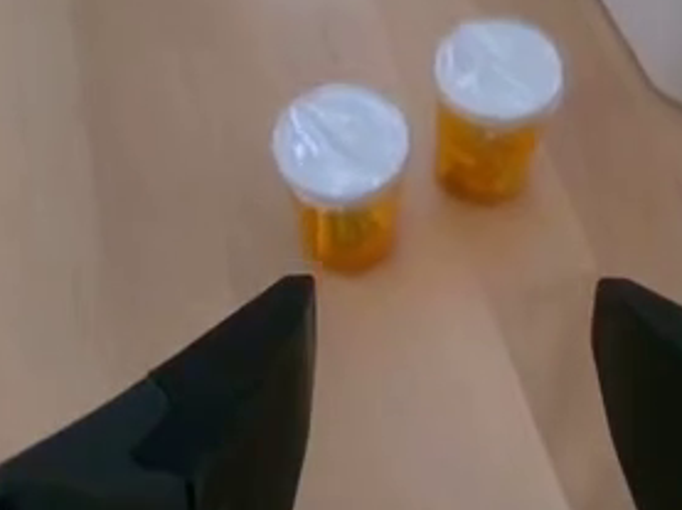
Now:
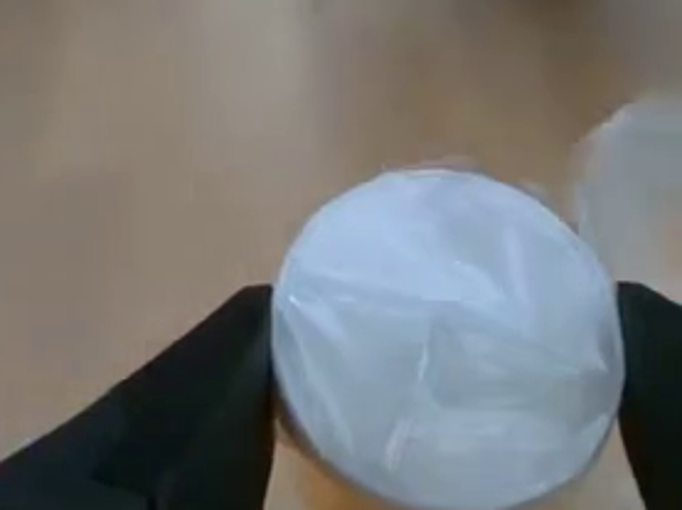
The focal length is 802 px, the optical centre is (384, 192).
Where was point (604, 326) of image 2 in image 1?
moved
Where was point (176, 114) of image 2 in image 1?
out of view
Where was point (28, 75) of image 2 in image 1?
out of view
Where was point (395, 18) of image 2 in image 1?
out of view
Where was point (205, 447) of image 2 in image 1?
on the gripper
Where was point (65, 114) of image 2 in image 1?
out of view
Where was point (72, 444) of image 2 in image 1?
on the gripper
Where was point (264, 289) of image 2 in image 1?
on the gripper
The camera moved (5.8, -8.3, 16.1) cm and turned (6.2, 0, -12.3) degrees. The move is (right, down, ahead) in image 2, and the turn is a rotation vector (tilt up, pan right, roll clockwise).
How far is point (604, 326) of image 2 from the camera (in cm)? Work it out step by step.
In image 1: it moved, so can't triangulate
Depth by eye: about 9.6 cm
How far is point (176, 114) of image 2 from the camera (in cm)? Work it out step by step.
In image 1: out of view, so can't triangulate
Depth by eye: about 27.3 cm
